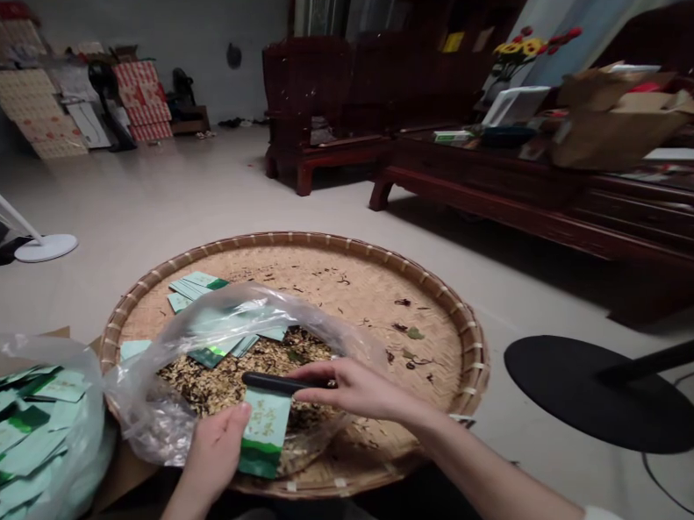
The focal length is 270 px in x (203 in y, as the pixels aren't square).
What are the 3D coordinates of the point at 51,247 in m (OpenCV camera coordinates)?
(-1.694, -0.123, 1.160)

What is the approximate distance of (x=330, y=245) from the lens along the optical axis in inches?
30.26

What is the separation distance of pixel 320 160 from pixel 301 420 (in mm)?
1927

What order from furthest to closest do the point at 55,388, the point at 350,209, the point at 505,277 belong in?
the point at 350,209
the point at 505,277
the point at 55,388

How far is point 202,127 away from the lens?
406.6 centimetres

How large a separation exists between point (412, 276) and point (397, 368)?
266mm

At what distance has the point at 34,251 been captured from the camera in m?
1.157

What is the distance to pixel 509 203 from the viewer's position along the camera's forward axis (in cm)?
148.7

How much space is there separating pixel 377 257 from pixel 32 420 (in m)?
0.780

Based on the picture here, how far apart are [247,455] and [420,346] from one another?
0.380m

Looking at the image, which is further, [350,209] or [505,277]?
[350,209]

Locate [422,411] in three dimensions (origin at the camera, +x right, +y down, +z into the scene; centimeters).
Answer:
(6.7, 18.7, 28.2)

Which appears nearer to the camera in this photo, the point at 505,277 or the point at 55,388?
the point at 55,388

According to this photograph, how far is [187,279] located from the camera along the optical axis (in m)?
0.617

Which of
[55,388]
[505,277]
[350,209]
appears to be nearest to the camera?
[55,388]

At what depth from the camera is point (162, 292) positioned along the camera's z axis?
0.583 metres

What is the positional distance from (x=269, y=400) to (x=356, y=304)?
36.1 centimetres

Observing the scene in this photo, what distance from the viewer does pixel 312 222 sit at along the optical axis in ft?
6.146

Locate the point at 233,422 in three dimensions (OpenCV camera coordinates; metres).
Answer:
(-0.114, 0.232, 0.256)

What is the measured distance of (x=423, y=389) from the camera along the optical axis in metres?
0.477

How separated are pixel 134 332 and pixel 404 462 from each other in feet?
1.737

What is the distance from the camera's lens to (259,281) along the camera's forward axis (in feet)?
2.115
